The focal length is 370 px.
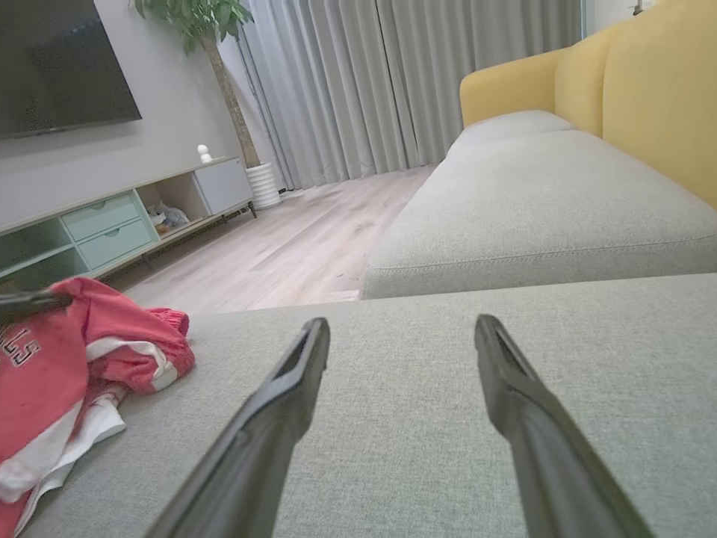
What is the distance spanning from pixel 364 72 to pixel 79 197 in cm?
241.3

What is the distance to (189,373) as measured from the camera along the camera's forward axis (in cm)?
35.1

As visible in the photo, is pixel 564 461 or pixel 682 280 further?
pixel 682 280

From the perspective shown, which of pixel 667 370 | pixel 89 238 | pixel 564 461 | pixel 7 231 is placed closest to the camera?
pixel 564 461

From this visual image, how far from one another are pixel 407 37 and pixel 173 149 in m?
2.082

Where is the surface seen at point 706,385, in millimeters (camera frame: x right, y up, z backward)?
(193, -64, -176)

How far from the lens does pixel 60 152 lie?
2.204 metres

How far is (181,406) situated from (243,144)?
333.1 cm

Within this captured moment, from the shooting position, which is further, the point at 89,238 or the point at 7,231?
the point at 89,238

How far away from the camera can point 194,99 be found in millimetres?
3103

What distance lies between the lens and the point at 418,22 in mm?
3132

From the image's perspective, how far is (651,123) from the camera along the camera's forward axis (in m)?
0.801

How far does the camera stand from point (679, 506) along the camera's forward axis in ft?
0.422

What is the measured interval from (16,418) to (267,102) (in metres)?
4.008

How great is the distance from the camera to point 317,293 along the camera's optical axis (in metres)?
1.422

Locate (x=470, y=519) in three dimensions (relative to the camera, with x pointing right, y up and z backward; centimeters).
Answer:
(5.0, -11.3, -15.2)

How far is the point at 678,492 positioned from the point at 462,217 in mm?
530

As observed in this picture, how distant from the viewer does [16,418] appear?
0.263 m

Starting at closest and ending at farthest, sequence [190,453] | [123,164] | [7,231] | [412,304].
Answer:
[190,453] → [412,304] → [7,231] → [123,164]

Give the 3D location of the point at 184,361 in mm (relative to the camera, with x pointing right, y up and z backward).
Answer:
(-159, -86, -350)

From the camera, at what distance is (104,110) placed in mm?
2387

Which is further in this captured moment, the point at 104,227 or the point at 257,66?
the point at 257,66

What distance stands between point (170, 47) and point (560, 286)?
345.6cm
